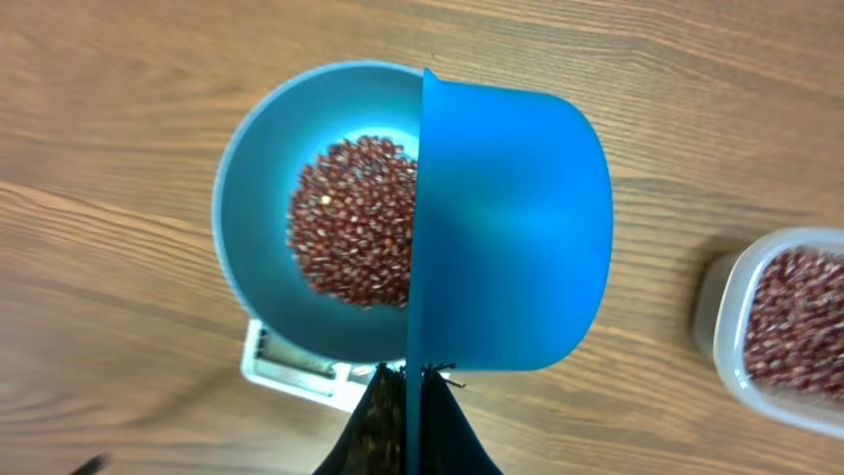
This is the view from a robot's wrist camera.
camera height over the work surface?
It's 0.335 m up.
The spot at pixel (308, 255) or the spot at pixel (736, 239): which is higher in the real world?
The spot at pixel (308, 255) is higher.
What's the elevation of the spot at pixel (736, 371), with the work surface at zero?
It's 0.074 m up.
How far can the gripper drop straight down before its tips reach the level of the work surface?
I'd estimate 0.241 m.
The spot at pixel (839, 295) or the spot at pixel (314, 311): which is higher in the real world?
It's the spot at pixel (314, 311).
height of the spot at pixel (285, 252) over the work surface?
Its height is 0.056 m.
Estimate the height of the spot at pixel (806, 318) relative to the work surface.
Its height is 0.029 m.
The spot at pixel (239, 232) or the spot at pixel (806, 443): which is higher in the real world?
It's the spot at pixel (239, 232).
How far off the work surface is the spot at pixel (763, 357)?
Its height is 0.037 m.
